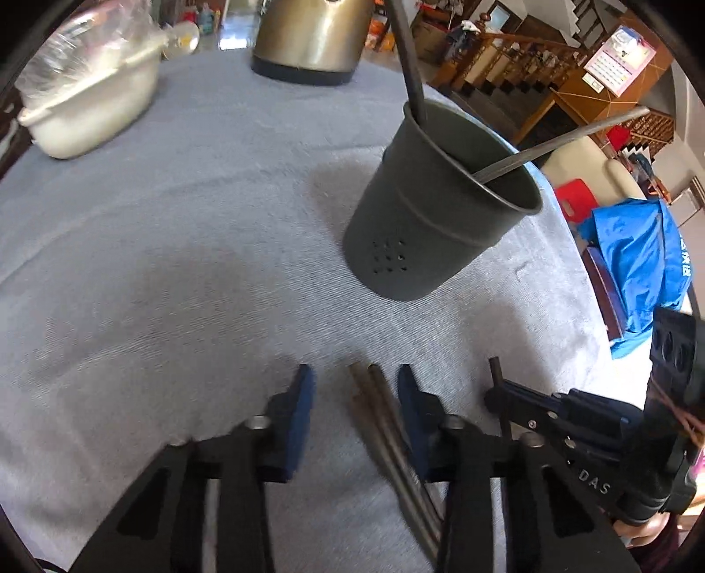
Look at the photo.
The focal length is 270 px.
- distance from the bench at pixel <176, 264> to the point at <221, 511> (inches): 5.2
- distance from camera to the dark grey utensil holder at pixel <435, 206> (inches): 3.8
- direct distance the point at <405, 394>–the dark grey utensil holder at pixel <435, 206> (inches): 3.0
- the bench at pixel <176, 264> camera depth (inches): 5.2
- viewer distance to the point at <405, 394> (inches): 4.2
- farther of the point at <347, 515> and the point at <490, 389>: point at <490, 389>
- depth of the point at <348, 126> (inches): 9.3
